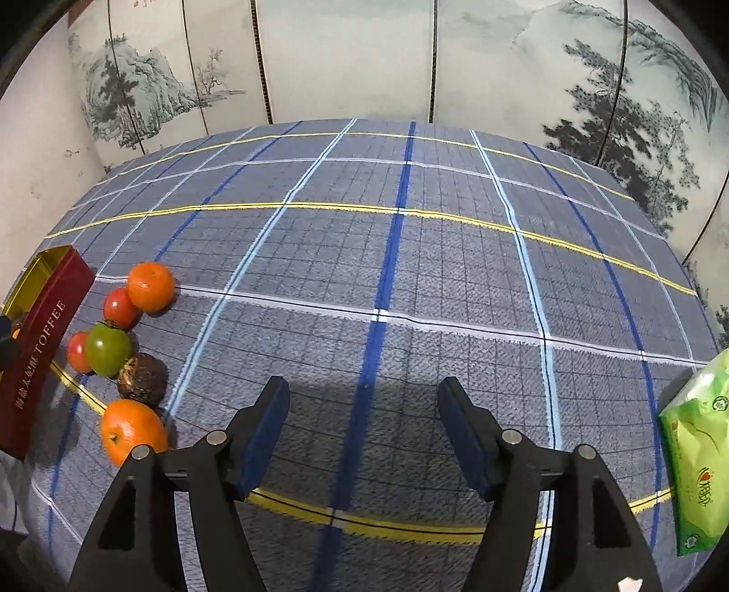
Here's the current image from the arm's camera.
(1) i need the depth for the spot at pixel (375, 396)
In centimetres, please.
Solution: Approximately 13.1 centimetres
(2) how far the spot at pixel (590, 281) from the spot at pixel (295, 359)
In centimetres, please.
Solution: Approximately 23.1 centimetres
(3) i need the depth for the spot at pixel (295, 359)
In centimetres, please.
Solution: Approximately 14.5 centimetres
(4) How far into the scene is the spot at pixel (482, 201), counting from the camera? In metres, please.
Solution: Approximately 0.237 metres
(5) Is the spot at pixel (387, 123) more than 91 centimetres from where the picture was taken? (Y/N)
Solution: N
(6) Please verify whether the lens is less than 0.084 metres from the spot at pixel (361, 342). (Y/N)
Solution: N
